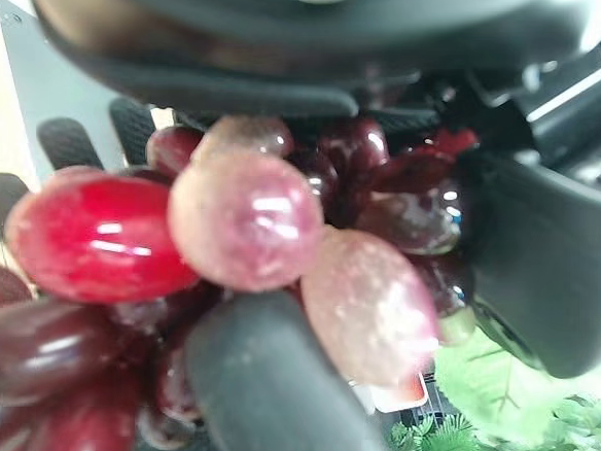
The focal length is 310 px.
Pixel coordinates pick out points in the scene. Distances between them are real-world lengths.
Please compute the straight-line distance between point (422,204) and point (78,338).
approx. 7.6 centimetres
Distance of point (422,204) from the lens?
approx. 6.9 centimetres
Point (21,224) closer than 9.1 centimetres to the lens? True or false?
true
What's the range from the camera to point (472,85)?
approx. 6.0 centimetres
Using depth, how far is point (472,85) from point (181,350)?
approx. 7.9 centimetres
